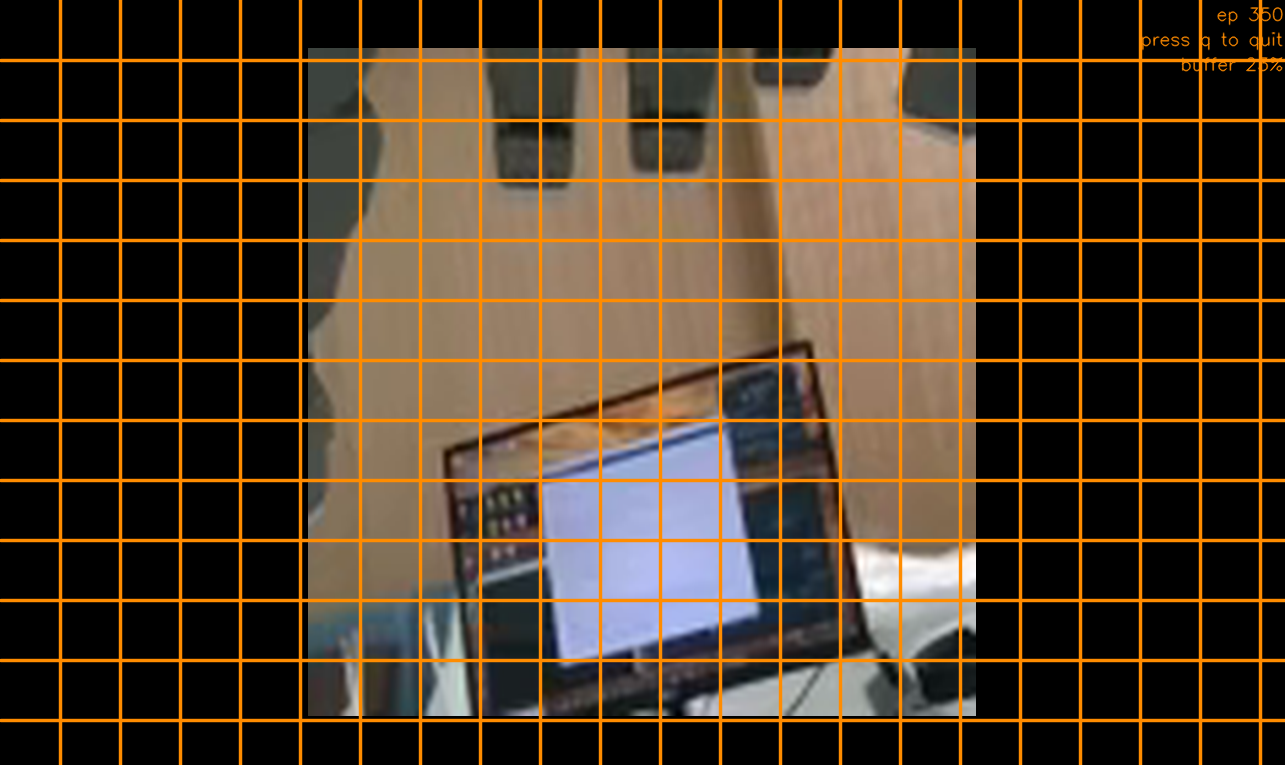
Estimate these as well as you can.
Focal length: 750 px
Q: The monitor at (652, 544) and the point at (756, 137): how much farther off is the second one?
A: 1.55 m
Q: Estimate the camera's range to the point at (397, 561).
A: 2.58 m
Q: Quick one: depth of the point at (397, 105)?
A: 2.72 m
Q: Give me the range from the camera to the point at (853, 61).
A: 2.51 m
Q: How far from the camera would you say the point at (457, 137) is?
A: 2.72 m
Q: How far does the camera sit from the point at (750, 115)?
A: 2.73 m
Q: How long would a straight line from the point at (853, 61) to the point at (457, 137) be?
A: 1.42 m
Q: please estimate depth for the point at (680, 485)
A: 1.01 m
